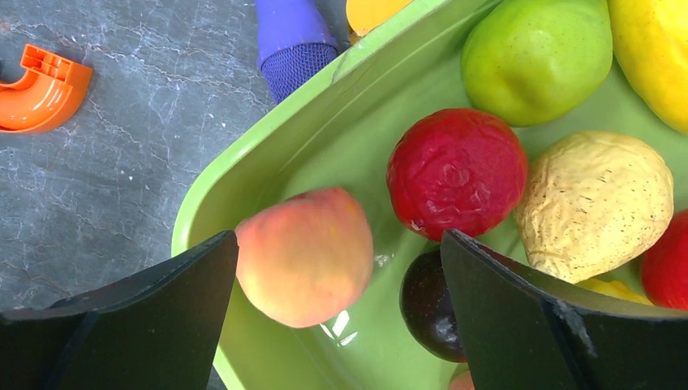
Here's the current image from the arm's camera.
If you pan a magnifier downward starting at the photo's top edge, which of the green apple or the red fruit @ (457,172) does it pass over first?
Answer:
the green apple
Using pixel coordinates with the origin at the top-left corner, does the dark plum have a larger x value than the peach-orange fruit @ (304,256)?
Answer:
yes
If this image were rotated 180 degrees, on which side of the peach-orange fruit @ (304,256) would the green apple be, right or left?
Answer:
left
Answer false or true: the green apple is to the left of the dark plum.
Answer:
false
